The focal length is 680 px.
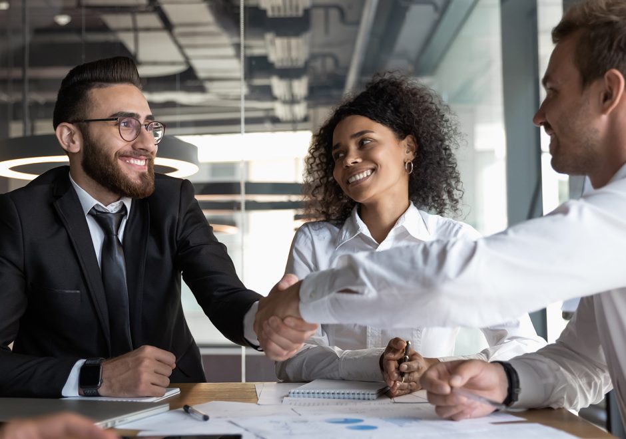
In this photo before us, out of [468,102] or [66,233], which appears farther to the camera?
[468,102]

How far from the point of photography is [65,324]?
2133 mm

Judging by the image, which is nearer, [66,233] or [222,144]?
[66,233]

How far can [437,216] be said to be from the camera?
8.33ft

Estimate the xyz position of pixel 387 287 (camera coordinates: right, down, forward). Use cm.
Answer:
(13, 12, 118)

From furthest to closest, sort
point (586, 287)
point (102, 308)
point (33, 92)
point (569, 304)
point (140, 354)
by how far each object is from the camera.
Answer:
point (33, 92)
point (569, 304)
point (102, 308)
point (140, 354)
point (586, 287)

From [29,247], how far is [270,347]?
988 millimetres

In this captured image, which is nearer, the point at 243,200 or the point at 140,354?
the point at 140,354

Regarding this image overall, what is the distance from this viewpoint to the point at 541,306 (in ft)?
3.95

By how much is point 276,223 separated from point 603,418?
261cm

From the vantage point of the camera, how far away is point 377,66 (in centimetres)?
459

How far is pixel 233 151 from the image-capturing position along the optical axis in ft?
14.6

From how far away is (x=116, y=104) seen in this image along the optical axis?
8.18ft

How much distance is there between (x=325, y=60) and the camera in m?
4.61

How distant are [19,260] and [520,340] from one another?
61.2 inches

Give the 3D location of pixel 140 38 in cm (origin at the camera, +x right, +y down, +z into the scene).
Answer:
(-118, -123, 466)

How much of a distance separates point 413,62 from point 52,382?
3.49m

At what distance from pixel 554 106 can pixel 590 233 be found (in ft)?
1.64

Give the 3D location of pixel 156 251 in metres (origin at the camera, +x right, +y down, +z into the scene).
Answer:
(-0.53, 0.11, 2.32)

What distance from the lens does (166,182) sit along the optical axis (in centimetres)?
248

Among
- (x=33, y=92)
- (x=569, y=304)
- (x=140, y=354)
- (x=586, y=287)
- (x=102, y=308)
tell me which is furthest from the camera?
(x=33, y=92)

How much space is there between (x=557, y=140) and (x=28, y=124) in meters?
4.01

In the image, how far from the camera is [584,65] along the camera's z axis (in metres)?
1.55
